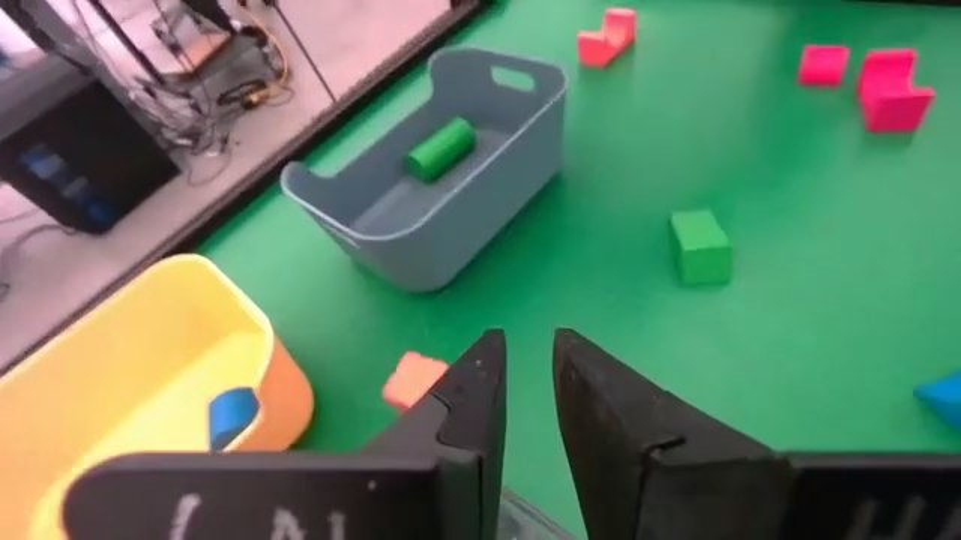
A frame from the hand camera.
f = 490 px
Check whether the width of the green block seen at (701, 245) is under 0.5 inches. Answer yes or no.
no
